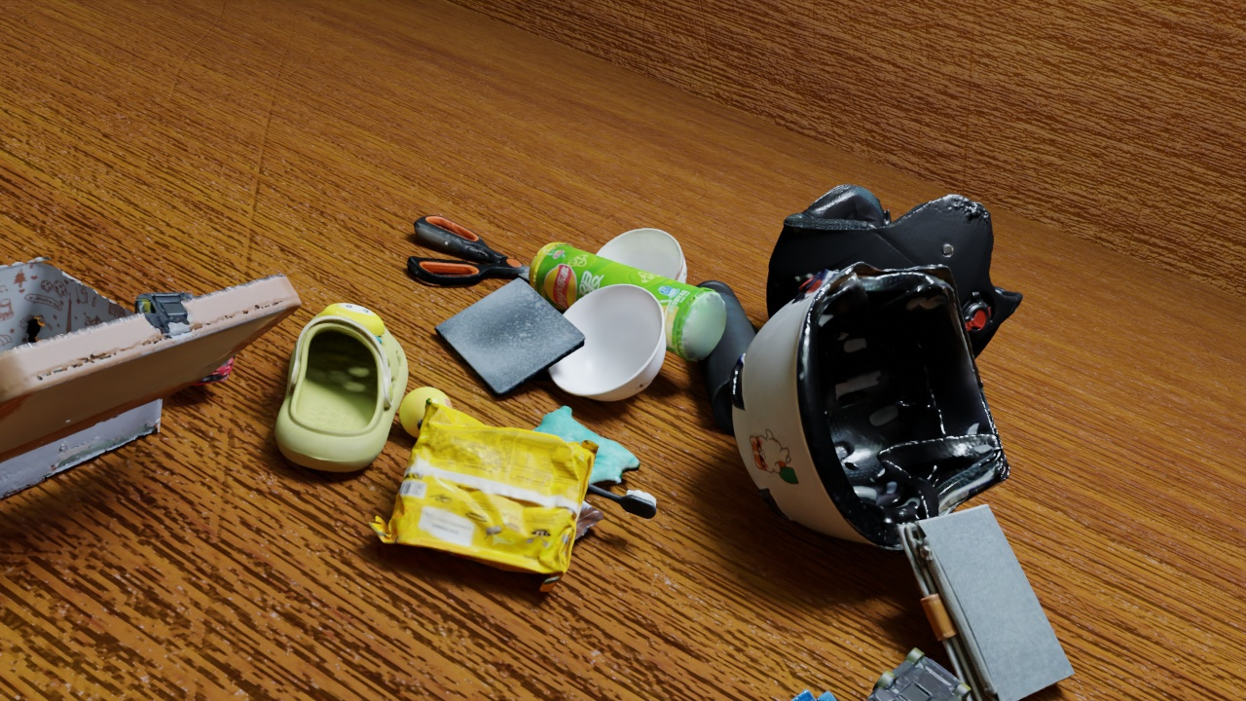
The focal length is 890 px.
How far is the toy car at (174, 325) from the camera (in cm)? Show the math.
Opposite edges: (155, 292), (225, 379)
Actual span across the view ≈ 8.4 cm
Span in pixels = √((225 − 155)² + (379 − 292)²) = 112 px
Distance from the camera = focal length × actual span / span in pixels = 890 × 8.4 / 112 = 66.8 cm
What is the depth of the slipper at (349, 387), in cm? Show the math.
Opposite edges: (364, 306), (310, 468)
Actual span across the view ≈ 12.8 cm
Span in pixels = √((364 − 310)² + (468 − 306)²) = 171 px
Distance from the camera = focal length × actual span / span in pixels = 890 × 12.8 / 171 = 66.6 cm
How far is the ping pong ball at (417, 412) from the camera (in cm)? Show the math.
Opposite edges: (403, 428), (444, 392)
Actual span across the view ≈ 4.2 cm
Span in pixels = √((444 − 403)² + (428 − 392)²) = 55 px
Distance from the camera = focal length × actual span / span in pixels = 890 × 4.2 / 55 = 68.0 cm
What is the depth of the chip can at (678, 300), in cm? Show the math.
Opposite edges: (529, 271), (723, 332)
Actual span across the view ≈ 20.6 cm
Span in pixels = √((723 − 529)² + (332 − 271)²) = 203 px
Distance from the camera = focal length × actual span / span in pixels = 890 × 20.6 / 203 = 90.3 cm
